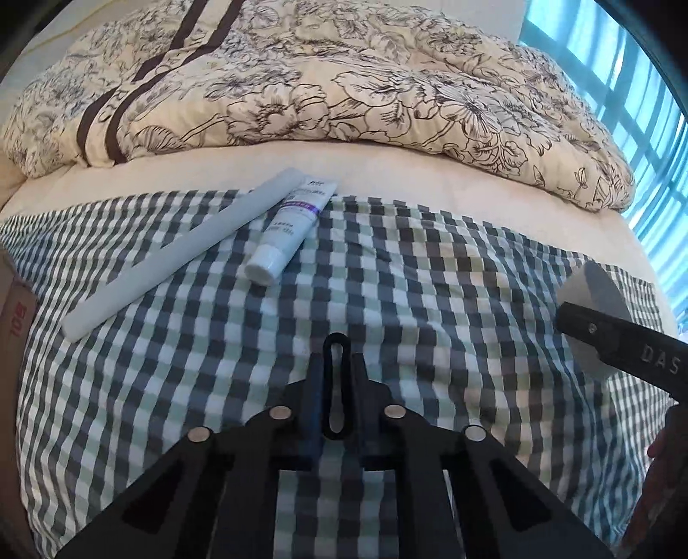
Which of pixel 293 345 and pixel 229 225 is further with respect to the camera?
pixel 229 225

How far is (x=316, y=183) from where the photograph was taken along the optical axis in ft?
0.64

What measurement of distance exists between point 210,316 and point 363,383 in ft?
0.29

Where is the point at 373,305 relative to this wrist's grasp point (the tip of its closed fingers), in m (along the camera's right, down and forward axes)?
(0.022, -0.029, 0.014)

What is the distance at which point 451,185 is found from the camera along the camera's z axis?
0.755 ft

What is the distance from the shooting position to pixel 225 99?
0.21 metres

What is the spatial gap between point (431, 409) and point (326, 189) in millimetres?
163

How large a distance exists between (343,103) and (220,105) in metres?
0.13

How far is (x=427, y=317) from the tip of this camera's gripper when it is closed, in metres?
0.06

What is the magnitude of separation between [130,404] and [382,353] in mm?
137

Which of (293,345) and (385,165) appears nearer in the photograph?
(293,345)

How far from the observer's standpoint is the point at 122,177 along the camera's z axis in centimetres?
22.2

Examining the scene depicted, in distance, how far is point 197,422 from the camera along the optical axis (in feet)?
0.33

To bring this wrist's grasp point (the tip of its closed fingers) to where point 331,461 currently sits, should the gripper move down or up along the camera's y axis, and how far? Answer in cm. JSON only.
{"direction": "down", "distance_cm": 3.8}

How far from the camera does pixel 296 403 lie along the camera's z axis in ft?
0.28

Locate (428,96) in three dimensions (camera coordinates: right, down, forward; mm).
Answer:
(99, -208, 208)

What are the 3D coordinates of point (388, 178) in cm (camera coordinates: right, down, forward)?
(5.0, -10.6, 22.2)

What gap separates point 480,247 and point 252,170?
0.20m

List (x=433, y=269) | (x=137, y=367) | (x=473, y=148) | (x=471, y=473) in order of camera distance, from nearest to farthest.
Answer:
1. (x=471, y=473)
2. (x=137, y=367)
3. (x=433, y=269)
4. (x=473, y=148)

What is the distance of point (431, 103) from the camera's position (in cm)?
20.9

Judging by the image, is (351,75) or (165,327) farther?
(351,75)

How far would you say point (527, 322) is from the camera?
0.14 metres

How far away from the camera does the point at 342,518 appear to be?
85 millimetres

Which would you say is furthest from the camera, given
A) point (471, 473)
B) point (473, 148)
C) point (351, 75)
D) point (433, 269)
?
point (473, 148)

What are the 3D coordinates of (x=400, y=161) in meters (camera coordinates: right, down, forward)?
(0.070, -0.138, 0.244)

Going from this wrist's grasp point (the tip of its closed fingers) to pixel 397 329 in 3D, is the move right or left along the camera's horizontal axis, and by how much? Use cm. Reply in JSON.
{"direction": "right", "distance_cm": 3.4}

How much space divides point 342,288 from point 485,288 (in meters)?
0.10
